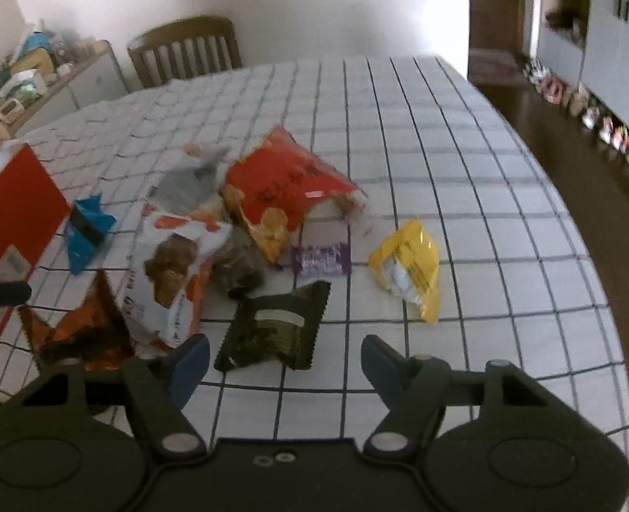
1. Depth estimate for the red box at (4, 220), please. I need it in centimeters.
25.5 centimeters
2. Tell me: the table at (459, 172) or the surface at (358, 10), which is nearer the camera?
the table at (459, 172)
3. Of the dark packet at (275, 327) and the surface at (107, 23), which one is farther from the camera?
the surface at (107, 23)
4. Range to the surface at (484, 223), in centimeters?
26.5 centimeters
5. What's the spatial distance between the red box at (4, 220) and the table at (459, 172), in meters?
0.456 meters
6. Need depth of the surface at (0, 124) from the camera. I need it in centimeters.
57.9 centimeters
